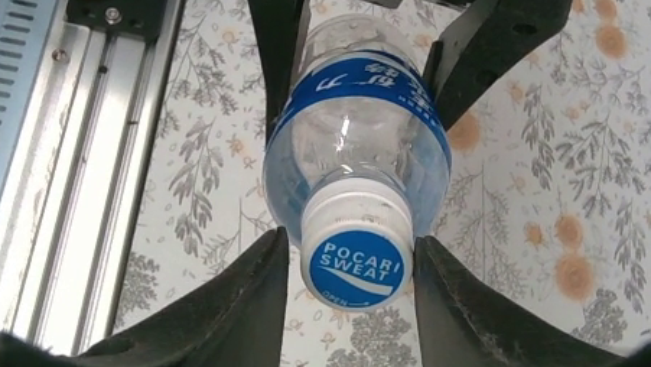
What's the 3D distance the blue label seen at <355, 266> to the cap seen at <358, 234>? Answer in a sentence.
The distance separating the blue label seen at <355, 266> and the cap seen at <358, 234> is roughly 9 millimeters.
